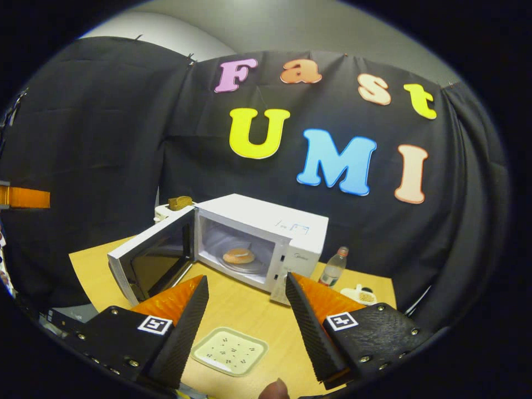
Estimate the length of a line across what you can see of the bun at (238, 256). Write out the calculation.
True span ≈ 10.3 cm
Opposite edges: (223, 256), (254, 256)
Apparent span = 254 - 223 = 31 px
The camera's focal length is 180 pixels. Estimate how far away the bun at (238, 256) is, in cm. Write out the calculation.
Depth = focal length * true span / apparent span = 180 * 10.3 / 31 = 59.8 cm
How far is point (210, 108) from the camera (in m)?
0.973
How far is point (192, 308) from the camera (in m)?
0.091
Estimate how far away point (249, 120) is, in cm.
85.5
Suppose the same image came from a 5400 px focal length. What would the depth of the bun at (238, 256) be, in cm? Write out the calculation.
Depth = focal length * true span / apparent span = 5400 * 10.3 / 31 = 1794.2 cm
